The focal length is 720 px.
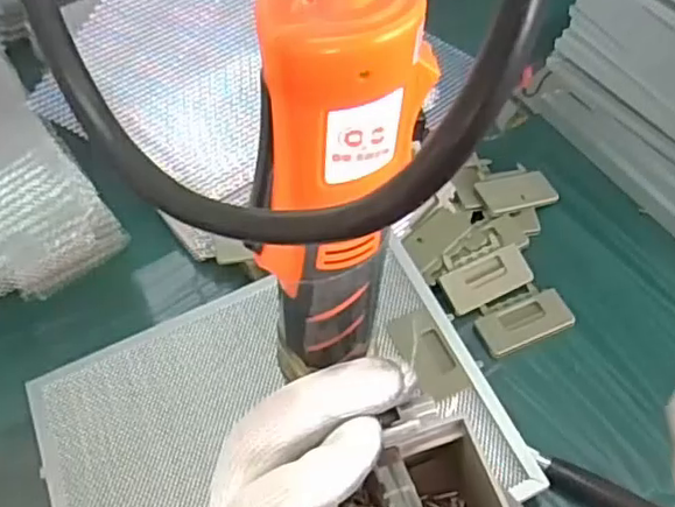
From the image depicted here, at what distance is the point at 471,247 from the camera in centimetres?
67.4

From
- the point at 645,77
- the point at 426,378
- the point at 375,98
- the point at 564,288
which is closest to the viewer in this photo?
the point at 375,98

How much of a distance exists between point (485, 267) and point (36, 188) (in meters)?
0.381

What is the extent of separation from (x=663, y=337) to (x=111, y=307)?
59.2cm

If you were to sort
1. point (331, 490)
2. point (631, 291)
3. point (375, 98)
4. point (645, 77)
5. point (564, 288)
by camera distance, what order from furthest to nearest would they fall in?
point (564, 288), point (631, 291), point (645, 77), point (331, 490), point (375, 98)

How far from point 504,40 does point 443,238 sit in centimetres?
60.3

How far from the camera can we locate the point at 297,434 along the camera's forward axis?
215mm

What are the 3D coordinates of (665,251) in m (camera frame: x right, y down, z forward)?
(0.344, -0.003, 0.723)

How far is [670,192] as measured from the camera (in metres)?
0.681

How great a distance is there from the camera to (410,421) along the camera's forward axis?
22.9 centimetres

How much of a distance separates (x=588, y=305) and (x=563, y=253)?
0.241 ft

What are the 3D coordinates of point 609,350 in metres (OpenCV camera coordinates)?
(0.338, 0.121, 0.860)

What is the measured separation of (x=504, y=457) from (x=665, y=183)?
13.13 inches

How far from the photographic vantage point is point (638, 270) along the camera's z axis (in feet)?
2.532

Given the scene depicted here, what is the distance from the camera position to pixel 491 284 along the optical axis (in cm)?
66.2

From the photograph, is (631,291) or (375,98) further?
(631,291)

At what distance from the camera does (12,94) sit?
2.288 ft

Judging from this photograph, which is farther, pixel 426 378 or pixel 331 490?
pixel 426 378

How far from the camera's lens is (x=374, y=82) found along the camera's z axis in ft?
0.572

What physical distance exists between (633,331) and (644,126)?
0.261 m

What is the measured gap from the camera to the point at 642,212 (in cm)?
72.4

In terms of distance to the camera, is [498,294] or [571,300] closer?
[498,294]

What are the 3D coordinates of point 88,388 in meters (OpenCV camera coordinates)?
(-0.205, 0.114, 0.633)
